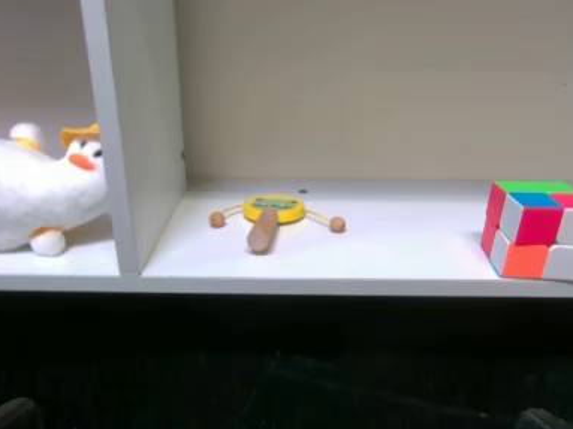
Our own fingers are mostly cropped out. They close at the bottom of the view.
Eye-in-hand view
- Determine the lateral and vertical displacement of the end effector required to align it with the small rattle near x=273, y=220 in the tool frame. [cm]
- 0.9 cm left / 8.0 cm down.
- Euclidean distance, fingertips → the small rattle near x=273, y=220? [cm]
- Roughly 29.2 cm.
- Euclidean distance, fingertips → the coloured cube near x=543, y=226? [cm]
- Roughly 27.0 cm.
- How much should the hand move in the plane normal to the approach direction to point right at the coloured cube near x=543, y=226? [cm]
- 16.2 cm right / 5.1 cm down.
